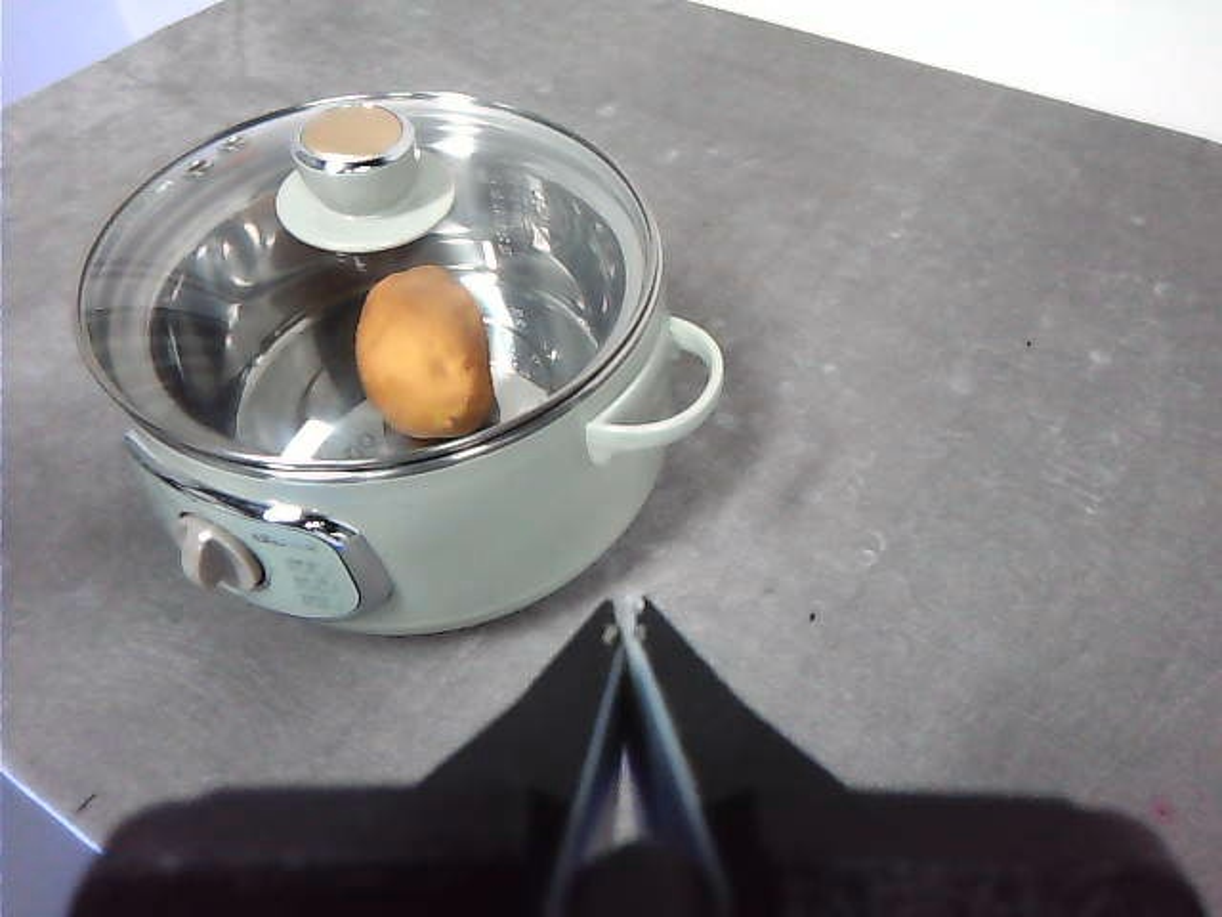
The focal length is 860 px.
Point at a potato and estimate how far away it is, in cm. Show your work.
Pixel: (424, 354)
Edges: (358, 362), (487, 346)
Apparent span = √((487 - 358)² + (362 - 346)²) = 130 px
Physical span ≈ 5.9 cm
Depth = focal length × physical span / apparent span = 860 × 5.9 / 130 = 39.0 cm
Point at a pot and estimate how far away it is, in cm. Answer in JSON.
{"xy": [478, 518], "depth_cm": 33.0}
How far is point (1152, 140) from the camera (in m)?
0.66
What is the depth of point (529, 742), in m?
0.09
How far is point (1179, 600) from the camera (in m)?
0.41
